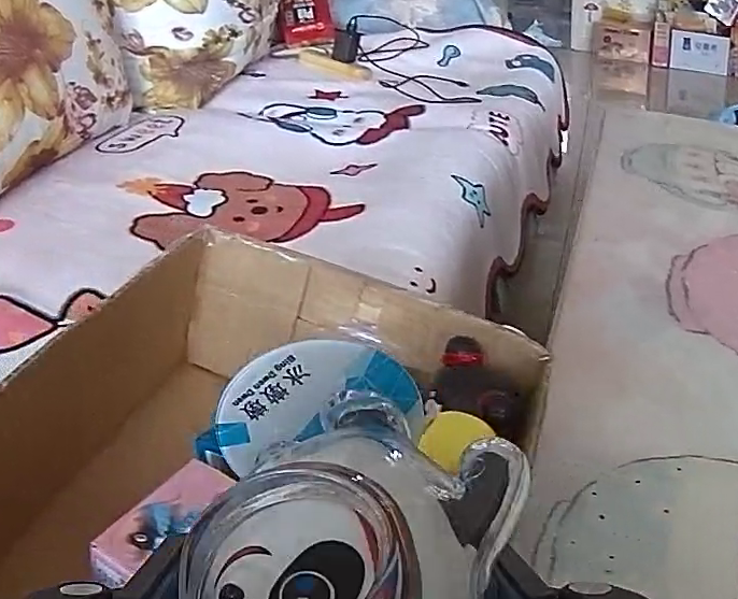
<question>Is the spot at pixel (700, 25) at a shallower depth than the spot at pixel (494, 459)?</question>
<answer>no</answer>
<question>Hey, which is nearer the camera, the spot at pixel (385, 232) or the spot at pixel (264, 34)? Use a full sentence.</question>
<answer>In the depth comparison of the spot at pixel (385, 232) and the spot at pixel (264, 34), the closer one is the spot at pixel (385, 232).</answer>
<question>the depth at the spot at pixel (282, 162) in mm? Use a full sentence.</question>
<answer>The spot at pixel (282, 162) has a depth from the camera of 972mm.</answer>
<question>Would you say the spot at pixel (644, 507) or the spot at pixel (207, 73) is farther from the camera? Use a full sentence.</question>
<answer>Looking at the spot at pixel (644, 507) and the spot at pixel (207, 73), the one further back is the spot at pixel (207, 73).</answer>
<question>How far from the spot at pixel (385, 232) is the spot at pixel (494, 459) in mm? Use a full sentence.</question>
<answer>The estimated distance from the spot at pixel (385, 232) to the spot at pixel (494, 459) is 592mm.</answer>
